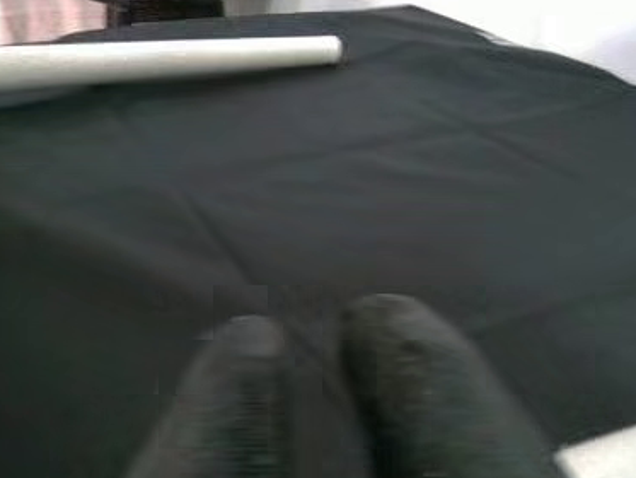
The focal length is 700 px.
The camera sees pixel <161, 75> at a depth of 55 centimeters.
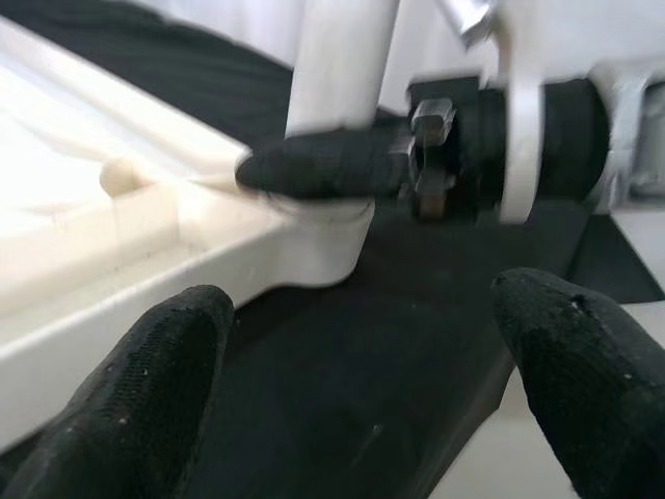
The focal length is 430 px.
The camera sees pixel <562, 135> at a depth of 14 centimeters.
